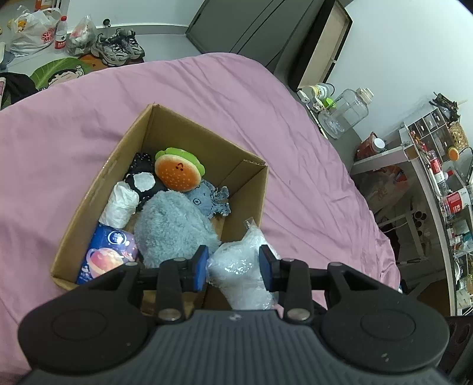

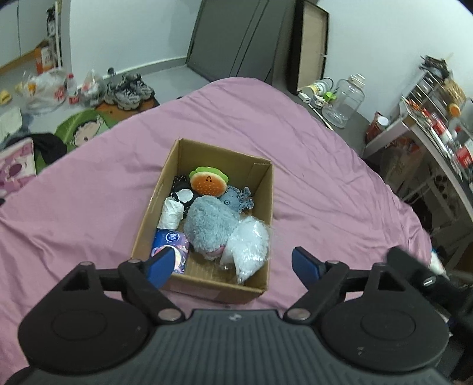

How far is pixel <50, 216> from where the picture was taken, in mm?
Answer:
Close to 271mm.
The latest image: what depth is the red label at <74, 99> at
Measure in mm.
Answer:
919mm or so.
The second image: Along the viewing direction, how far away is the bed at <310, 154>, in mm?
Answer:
It's roughly 539mm from the lens.
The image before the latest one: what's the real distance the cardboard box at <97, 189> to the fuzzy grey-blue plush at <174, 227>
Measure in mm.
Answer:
My estimate is 75mm.
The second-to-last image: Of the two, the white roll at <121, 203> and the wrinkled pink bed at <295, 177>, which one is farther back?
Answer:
The wrinkled pink bed is farther.
